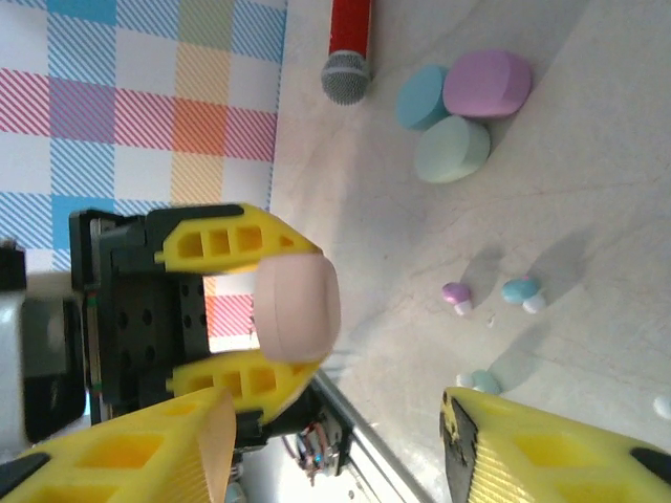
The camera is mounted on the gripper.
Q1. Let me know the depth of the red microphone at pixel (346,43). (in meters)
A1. 0.406

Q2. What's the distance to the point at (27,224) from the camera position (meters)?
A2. 0.632

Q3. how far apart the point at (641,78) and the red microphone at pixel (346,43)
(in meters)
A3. 0.275

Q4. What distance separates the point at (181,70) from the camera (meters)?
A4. 0.672

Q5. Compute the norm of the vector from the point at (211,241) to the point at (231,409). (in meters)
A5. 0.090

